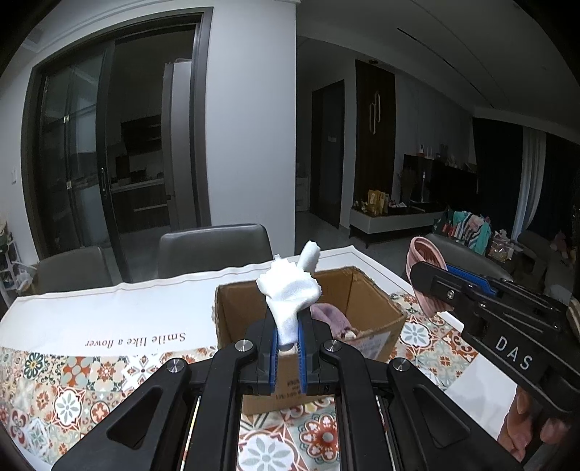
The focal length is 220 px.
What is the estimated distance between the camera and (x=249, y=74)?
42.14 inches

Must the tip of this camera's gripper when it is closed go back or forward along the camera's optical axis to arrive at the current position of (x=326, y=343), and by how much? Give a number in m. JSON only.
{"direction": "back", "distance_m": 0.052}

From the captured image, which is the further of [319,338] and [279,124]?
[279,124]

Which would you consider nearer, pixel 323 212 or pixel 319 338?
pixel 319 338

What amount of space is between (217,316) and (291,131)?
1372mm

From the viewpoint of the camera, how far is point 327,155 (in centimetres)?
304.3

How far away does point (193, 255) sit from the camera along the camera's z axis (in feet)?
2.122

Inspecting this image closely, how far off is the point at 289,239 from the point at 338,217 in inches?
62.69

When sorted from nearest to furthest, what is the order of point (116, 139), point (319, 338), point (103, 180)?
point (319, 338), point (103, 180), point (116, 139)

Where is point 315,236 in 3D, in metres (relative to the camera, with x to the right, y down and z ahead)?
(0.355, -0.128, 2.819)

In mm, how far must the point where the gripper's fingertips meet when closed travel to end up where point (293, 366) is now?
125

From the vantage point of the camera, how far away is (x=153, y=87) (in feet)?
7.183

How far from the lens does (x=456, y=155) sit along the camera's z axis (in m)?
2.985

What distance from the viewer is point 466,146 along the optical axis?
3005 mm

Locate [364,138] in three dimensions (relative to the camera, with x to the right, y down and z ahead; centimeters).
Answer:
(91.5, -127.5, 231.3)

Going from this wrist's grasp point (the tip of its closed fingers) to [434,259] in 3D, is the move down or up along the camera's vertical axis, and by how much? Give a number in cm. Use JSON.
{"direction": "up", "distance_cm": 2.6}

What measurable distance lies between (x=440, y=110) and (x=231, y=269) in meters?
4.017

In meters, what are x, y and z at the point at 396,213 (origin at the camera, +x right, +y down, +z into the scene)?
(1.303, -0.390, 2.432)

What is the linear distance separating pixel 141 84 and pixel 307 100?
2.659m

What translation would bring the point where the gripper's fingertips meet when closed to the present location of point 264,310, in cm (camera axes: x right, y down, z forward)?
(-3.6, 6.9, 22.1)

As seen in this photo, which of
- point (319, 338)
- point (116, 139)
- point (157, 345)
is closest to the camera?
point (319, 338)

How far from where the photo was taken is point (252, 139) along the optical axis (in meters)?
1.263

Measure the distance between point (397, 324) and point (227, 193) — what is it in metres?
1.297

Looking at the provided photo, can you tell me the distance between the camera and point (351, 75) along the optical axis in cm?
204.0

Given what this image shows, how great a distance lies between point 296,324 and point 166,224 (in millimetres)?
3358

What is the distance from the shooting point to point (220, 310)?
0.930 feet

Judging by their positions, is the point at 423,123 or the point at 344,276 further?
the point at 423,123
